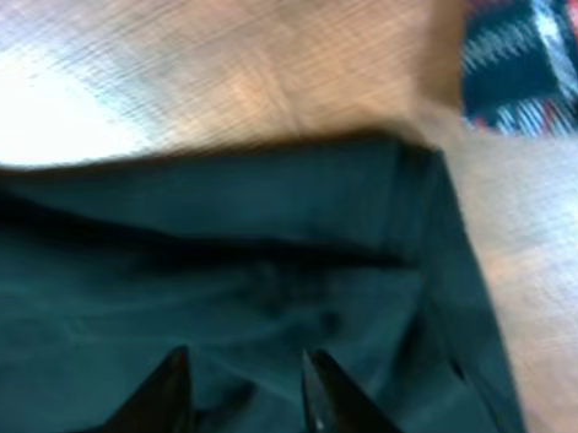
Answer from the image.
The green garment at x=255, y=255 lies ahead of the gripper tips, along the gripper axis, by 2.1in.
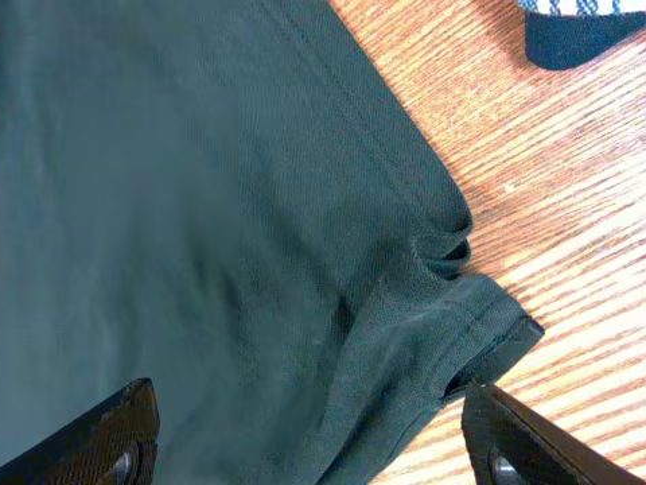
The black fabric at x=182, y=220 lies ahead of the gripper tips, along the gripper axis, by 4.3in.
